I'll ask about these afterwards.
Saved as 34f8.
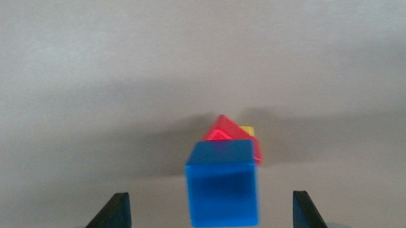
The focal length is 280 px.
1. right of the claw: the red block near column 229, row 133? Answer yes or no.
Yes.
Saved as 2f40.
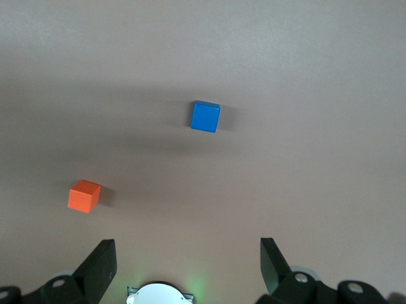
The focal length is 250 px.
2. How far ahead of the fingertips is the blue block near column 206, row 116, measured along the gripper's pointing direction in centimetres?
32.4 centimetres.
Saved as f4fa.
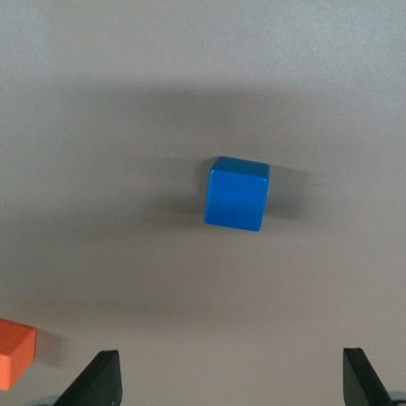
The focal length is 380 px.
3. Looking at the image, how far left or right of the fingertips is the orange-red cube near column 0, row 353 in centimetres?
26.5 centimetres left.
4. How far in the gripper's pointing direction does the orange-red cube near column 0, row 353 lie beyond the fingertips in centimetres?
23.2 centimetres.
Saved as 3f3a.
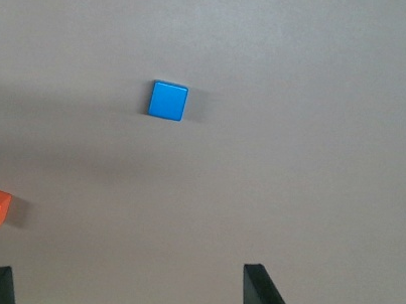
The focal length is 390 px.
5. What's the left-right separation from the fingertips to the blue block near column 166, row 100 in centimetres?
3.2 centimetres right.
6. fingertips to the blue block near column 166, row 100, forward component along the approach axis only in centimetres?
41.4 centimetres.
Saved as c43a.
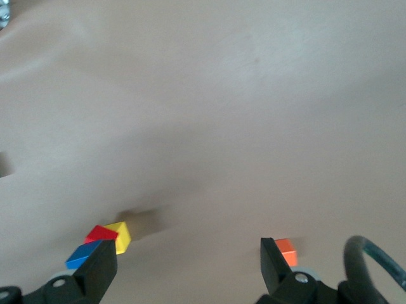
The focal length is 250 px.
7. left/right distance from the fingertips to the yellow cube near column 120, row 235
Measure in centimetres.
16.3 centimetres left.
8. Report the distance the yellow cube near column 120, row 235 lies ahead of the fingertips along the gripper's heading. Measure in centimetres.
33.7 centimetres.
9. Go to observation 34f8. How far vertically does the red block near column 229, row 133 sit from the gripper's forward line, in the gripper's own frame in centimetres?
1.7 centimetres up.
